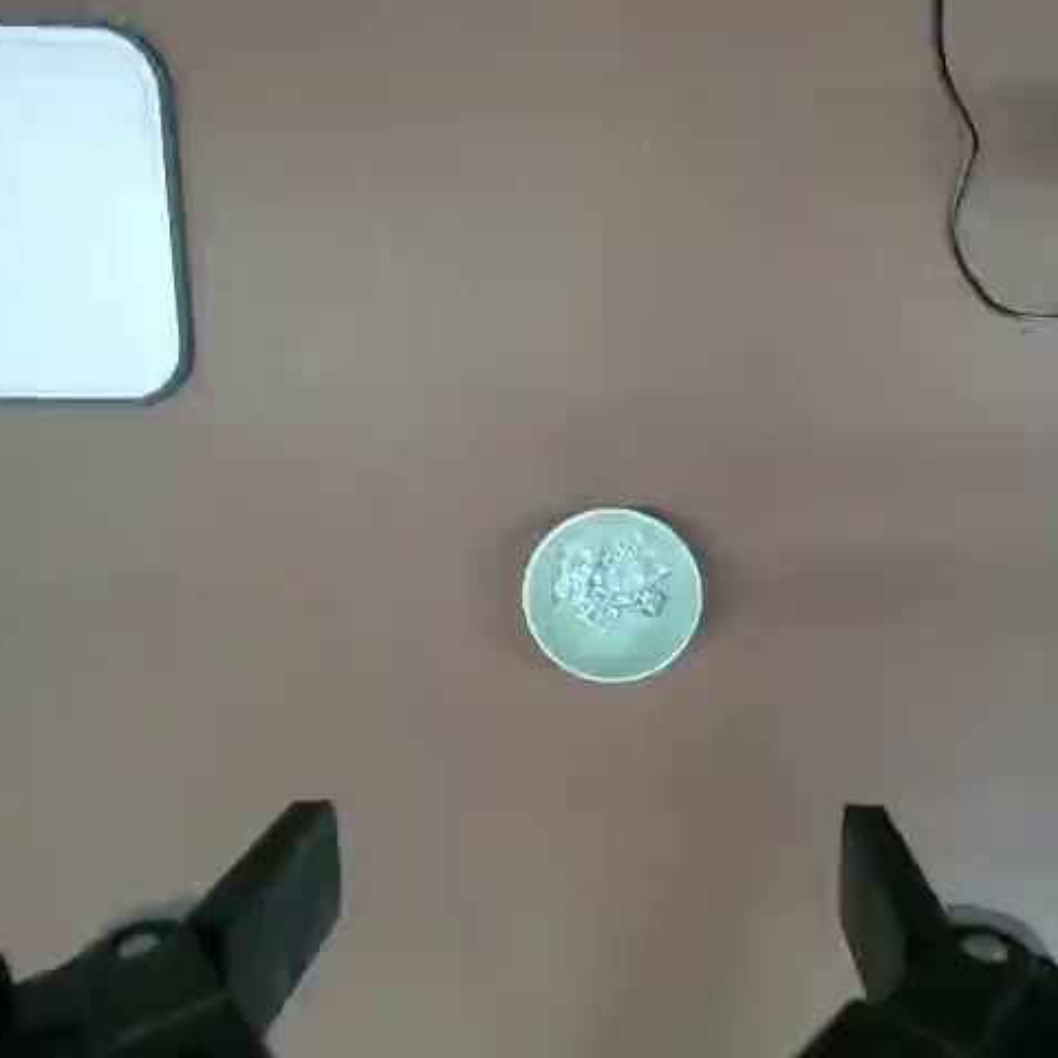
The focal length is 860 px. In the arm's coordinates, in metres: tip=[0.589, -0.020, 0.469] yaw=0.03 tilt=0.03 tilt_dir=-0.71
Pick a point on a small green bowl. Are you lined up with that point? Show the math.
Small green bowl: at (600, 649)
Going straight down, the gripper lands at: (623, 517)
Error right in the picture ≈ -0.017 m
Error up in the picture ≈ -0.092 m
Picture right, in the arm's axes = (cos(yaw), sin(yaw)) = (cos(0.03), sin(0.03)) = (1.000, 0.030)
Picture up, in the arm's axes = (-sin(yaw), cos(yaw)) = (-0.030, 1.000)
Move = error right × picture right + error up × picture up = -0.017 × (1.000, 0.030) + (-0.092) × (-0.030, 1.000) = (-0.014, -0.093) m
Target = tip + move = (0.589, -0.020) + (-0.014, -0.093) = (0.575, -0.113) m
Distance to move = √((-0.014)² + (-0.093)²) = 0.094 m
Lined up (within 0.02 m)? 0.094 ≥ 0.02, so no
